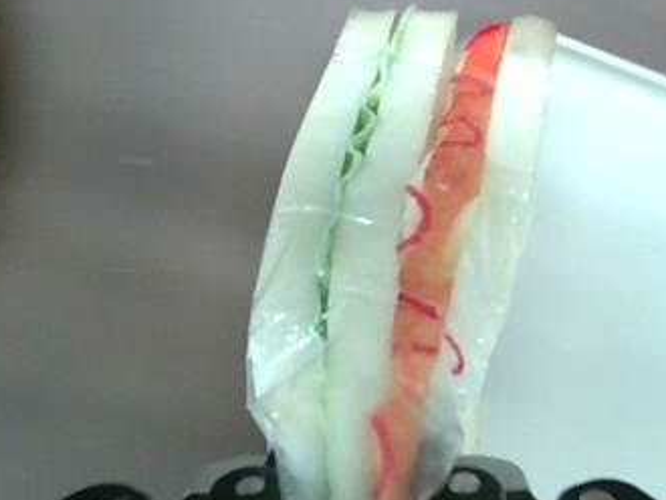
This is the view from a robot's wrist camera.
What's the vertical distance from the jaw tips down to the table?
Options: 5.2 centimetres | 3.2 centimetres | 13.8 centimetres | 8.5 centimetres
13.8 centimetres
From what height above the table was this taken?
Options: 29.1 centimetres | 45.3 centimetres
29.1 centimetres
